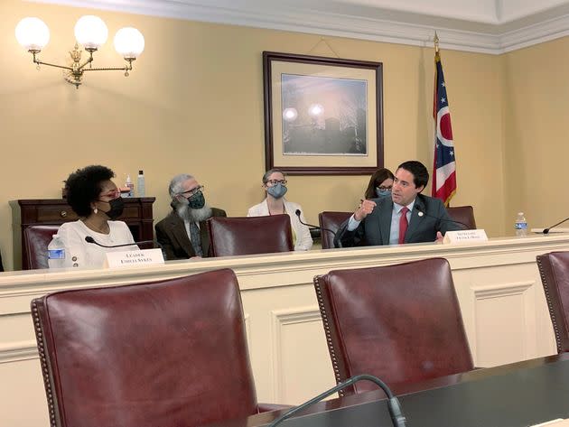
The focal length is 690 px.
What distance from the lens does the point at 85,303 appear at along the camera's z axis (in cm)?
136

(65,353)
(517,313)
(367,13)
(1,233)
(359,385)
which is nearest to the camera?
(65,353)

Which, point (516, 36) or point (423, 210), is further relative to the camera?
point (516, 36)

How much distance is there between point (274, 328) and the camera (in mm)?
2408

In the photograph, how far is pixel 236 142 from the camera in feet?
18.2

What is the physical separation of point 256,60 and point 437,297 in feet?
13.6

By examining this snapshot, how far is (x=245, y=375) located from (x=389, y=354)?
1.27 feet

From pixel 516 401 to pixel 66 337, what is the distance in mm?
836

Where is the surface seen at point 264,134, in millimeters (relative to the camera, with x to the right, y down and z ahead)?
(-166, -651, 5656)

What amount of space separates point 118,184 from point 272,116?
54.9 inches

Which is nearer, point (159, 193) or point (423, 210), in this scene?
point (423, 210)

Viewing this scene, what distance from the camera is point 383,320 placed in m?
1.72

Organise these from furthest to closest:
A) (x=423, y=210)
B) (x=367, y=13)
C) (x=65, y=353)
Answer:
(x=367, y=13) → (x=423, y=210) → (x=65, y=353)

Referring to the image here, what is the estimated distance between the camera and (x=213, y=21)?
17.9 feet

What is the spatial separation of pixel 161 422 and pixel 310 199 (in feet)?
14.9

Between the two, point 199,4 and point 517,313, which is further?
point 199,4

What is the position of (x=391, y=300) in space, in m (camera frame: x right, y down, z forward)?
(0.27, 0.22, 1.75)

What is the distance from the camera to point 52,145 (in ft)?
16.0

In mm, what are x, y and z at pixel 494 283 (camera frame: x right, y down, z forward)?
(886, 297, 2914)

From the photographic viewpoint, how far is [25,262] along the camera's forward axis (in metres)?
3.71

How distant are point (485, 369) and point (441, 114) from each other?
16.8 ft

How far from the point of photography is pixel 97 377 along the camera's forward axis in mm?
1335

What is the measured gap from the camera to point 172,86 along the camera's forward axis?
17.4ft
